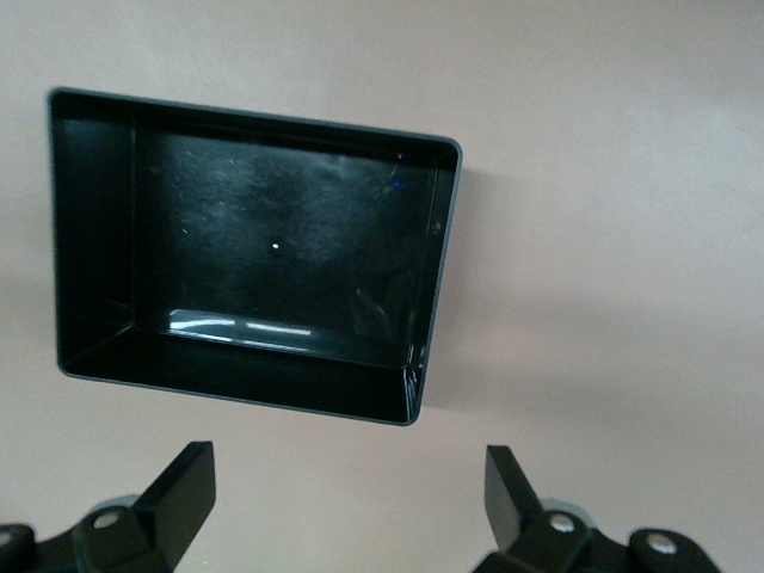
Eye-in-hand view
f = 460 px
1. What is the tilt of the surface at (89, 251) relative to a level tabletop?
roughly 87°
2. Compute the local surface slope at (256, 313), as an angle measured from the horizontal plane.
roughly 1°
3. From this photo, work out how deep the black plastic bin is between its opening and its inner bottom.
roughly 93mm
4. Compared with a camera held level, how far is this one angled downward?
roughly 77°
